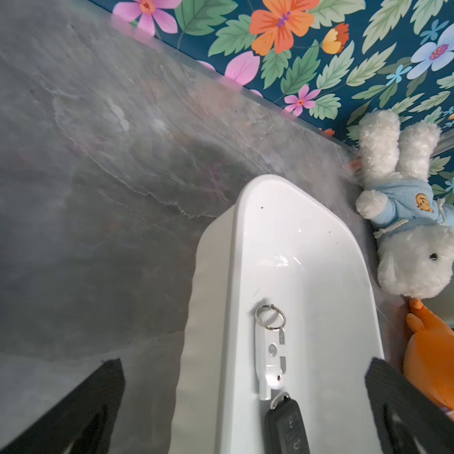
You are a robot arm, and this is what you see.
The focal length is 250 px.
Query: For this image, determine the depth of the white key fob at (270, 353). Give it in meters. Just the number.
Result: 0.209
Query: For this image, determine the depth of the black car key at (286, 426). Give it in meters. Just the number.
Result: 0.184
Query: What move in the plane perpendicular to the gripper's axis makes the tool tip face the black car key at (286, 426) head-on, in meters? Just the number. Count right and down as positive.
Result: (0.027, 0.115)
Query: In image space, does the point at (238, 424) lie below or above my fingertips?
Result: below
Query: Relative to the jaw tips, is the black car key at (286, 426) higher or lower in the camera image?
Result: lower
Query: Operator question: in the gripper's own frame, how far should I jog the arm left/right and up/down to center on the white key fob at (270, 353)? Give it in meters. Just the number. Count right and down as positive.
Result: (0.017, 0.093)
